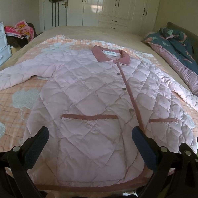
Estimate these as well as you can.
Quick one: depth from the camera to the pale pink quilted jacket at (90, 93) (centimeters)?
Depth: 31.5 centimeters.
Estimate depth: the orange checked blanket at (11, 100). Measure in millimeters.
Maybe 266 millimeters.
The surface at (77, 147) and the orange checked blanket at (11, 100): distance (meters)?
Estimated: 0.289 meters.
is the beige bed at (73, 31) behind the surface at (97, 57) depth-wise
yes
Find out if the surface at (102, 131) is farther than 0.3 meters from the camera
no
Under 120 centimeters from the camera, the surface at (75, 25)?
no
